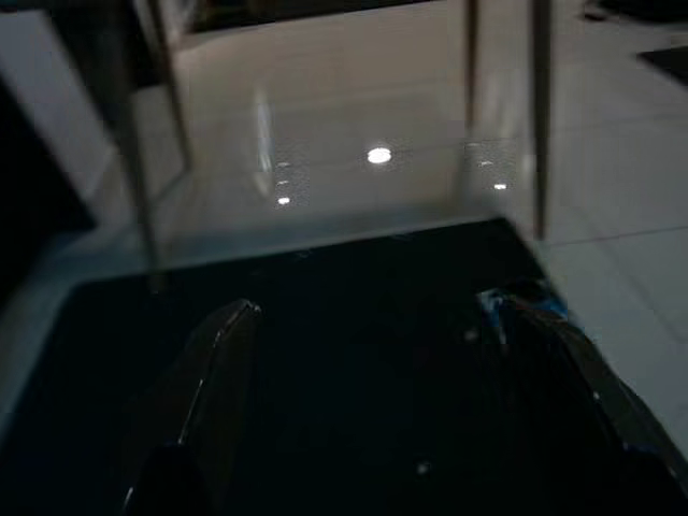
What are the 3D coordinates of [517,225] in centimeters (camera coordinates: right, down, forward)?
(45.2, -8.5, 117.1)

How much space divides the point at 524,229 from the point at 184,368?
118.6cm

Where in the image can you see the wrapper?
(524, 302)

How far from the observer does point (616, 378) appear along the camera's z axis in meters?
0.076

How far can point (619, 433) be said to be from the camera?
67 mm

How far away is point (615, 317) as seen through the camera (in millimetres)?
941

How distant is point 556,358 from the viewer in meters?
0.083

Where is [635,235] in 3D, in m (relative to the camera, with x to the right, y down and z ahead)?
(0.725, -0.053, 1.103)

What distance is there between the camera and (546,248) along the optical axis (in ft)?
3.610

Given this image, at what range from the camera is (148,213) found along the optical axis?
3.212 feet

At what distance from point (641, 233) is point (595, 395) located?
49.27 inches

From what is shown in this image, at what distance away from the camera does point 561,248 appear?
3.593ft

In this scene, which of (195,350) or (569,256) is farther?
(569,256)

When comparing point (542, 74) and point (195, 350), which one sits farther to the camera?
point (542, 74)

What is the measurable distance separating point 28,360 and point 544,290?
1.179m

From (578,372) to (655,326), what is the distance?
1.044 meters

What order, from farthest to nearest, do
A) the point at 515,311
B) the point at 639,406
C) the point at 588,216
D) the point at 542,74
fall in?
the point at 588,216 > the point at 542,74 > the point at 515,311 > the point at 639,406

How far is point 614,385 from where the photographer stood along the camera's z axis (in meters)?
0.074
